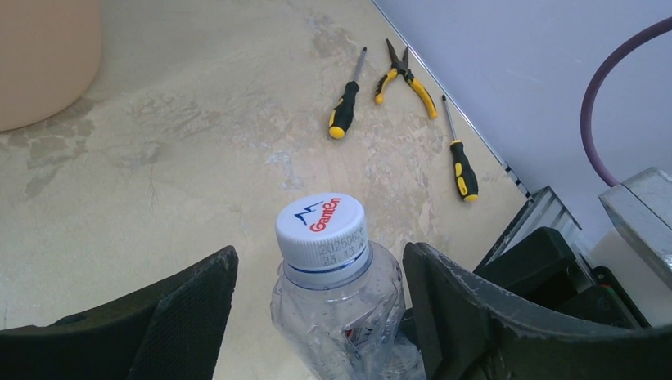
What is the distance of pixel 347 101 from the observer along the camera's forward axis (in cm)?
48.6

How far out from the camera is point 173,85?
0.417m

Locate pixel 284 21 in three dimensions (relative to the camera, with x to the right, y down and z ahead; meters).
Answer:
(-0.077, -0.252, 0.528)

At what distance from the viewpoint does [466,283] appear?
0.096 meters

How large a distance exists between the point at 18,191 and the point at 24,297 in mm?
95

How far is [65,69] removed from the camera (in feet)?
1.026

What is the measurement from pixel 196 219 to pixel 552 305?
0.324 metres

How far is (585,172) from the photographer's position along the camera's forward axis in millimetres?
572

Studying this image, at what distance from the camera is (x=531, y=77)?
55.9cm

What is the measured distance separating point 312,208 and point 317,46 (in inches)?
18.22

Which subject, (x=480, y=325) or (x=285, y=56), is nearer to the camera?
(x=480, y=325)

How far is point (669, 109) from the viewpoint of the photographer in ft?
1.497

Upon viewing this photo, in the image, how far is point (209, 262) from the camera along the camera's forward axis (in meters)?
0.117

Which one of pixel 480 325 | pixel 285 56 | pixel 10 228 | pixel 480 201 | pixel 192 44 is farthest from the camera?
pixel 480 201

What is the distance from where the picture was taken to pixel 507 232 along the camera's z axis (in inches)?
21.83

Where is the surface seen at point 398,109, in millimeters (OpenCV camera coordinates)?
(99, -128, 557)

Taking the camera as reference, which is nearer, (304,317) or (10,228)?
(304,317)

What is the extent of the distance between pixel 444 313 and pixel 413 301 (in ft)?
0.121

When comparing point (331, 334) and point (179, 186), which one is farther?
point (179, 186)

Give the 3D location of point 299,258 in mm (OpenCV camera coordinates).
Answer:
(-12, 24, 122)

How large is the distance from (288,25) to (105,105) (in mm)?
278

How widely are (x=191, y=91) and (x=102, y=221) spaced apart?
0.179 m

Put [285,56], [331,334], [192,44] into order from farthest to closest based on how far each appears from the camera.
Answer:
[285,56] > [192,44] > [331,334]
